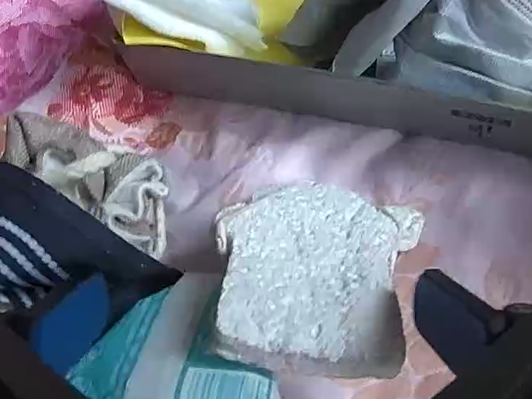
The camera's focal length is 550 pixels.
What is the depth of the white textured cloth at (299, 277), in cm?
13.8
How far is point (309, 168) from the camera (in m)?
0.232
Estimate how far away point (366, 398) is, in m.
0.166
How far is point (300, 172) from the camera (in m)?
0.232
